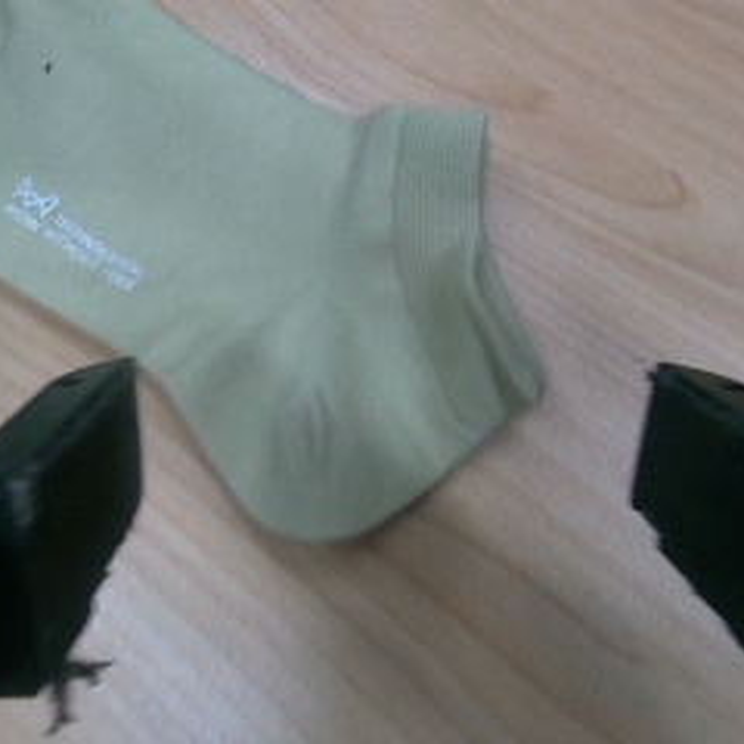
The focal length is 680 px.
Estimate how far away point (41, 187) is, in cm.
16.8
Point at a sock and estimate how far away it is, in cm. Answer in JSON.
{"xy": [243, 227], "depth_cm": 16.5}
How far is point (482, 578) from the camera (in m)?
0.142
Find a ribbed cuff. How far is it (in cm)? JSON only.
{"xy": [475, 333], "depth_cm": 15.5}
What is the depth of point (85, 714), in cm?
13.9
